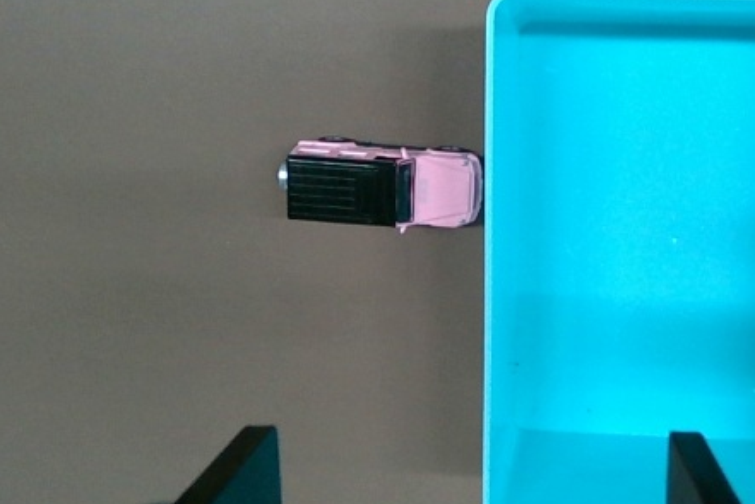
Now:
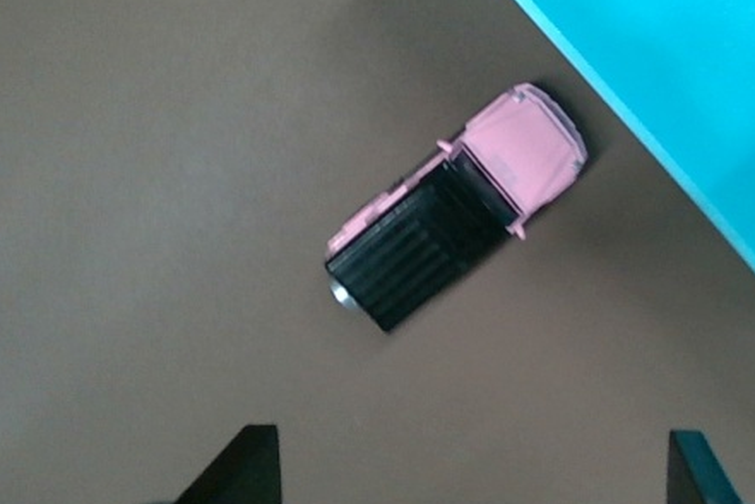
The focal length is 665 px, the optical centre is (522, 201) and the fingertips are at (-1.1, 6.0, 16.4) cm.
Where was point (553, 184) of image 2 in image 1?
[441, 220]
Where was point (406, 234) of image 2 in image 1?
[343, 180]
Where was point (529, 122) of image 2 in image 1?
[457, 179]
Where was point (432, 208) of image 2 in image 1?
[368, 178]
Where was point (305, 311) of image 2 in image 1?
[255, 159]
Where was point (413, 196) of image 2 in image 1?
[364, 164]
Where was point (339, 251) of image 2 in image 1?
[302, 156]
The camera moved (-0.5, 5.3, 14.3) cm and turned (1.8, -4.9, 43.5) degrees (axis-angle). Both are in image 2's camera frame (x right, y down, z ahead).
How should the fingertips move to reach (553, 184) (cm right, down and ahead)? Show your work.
In image 1: (441, 220)
Lens distortion: small
Corrected for the turn = (441, 220) rotated by (-1.8, 4.9, -43.5) degrees = (536, 269)
Disparity in y = 269 - 184 = 85 px
Pixels from centre = 269 - 201 = 68 px
Depth = (focal length × move down - pixels from centre × move ahead) / disparity = (665 × 5.3 - 68 × 14.3) / 85 = (3524.5 - 972.4) / 85 = 2552.1 / 85 = 30.0 cm
Right of the camera = (x - centre x) × depth / focal length = (553 - 522) × 30.0 / 665 = 1.4 cm
Down from the camera = (y - centre y) × depth / focal length = (184 - 201) × 30.0 / 665 = -0.8 cm
Offset = (right, down, depth) - fingertips = (1.4, -0.8, 30.0) - (-1.1, 6.0, 16.4) = (2.5, -6.8, 13.6) cm
Would the fingertips close on that exact spot? no
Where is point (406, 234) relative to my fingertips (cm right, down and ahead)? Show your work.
In image 1: (343, 180)
Lens distortion: small
Corrected for the turn = (343, 180) rotated by (-1.8, 4.9, -43.5) degrees = (439, 306)
Disparity in y = 306 - 234 = 72 px
Pixels from centre = 306 - 201 = 105 px
Depth = (focal length × move down - pixels from centre × move ahead) / disparity = (665 × 5.3 - 105 × 14.3) / 72 = (3524.5 - 1501.5) / 72 = 2023 / 72 = 28.1 cm
Right of the camera = (x - centre x) × depth / focal length = (406 - 522) × 28.1 / 665 = -4.9 cm
Down from the camera = (y - centre y) × depth / focal length = (234 - 201) × 28.1 / 665 = 1.4 cm
Offset = (right, down, depth) - fingertips = (-4.9, 1.4, 28.1) - (-1.1, 6.0, 16.4) = (-3.8, -4.6, 11.7) cm
Would the fingertips close on that exact spot? no
